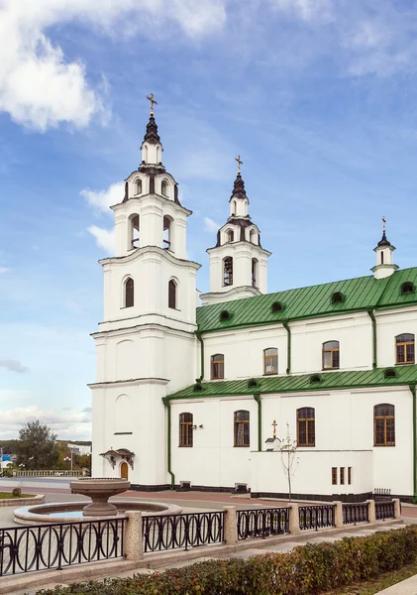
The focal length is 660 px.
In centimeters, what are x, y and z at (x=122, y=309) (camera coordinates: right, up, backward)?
(-535, -77, -4069)

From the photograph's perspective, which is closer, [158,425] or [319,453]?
[319,453]

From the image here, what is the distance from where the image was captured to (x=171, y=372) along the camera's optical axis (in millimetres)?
39250

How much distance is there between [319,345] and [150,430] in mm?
10721

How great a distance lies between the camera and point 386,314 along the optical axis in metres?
33.6

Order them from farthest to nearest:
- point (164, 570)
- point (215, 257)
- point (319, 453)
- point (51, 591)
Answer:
point (215, 257)
point (319, 453)
point (164, 570)
point (51, 591)

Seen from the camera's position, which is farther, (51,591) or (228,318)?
(228,318)

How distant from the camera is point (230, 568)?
1030 centimetres

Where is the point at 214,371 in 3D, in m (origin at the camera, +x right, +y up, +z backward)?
(0.36, -4.52, -40.12)

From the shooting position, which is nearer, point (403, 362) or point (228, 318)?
point (403, 362)

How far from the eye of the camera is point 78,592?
8.34 meters

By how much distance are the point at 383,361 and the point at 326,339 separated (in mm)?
3559

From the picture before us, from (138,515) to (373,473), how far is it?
20.3 meters

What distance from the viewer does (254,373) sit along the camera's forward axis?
37938 mm

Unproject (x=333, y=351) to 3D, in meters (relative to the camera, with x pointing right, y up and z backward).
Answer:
(6.70, -2.90, -35.19)

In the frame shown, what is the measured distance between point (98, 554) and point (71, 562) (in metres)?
0.47

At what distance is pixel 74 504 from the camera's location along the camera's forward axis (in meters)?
22.5

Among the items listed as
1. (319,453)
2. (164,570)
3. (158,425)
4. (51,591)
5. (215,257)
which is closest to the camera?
(51,591)

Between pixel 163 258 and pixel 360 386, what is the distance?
1512cm

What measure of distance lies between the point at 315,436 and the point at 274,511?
56.8 feet

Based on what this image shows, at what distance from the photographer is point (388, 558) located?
545 inches

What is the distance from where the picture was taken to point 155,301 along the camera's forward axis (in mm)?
39156

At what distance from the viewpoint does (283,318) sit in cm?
3722
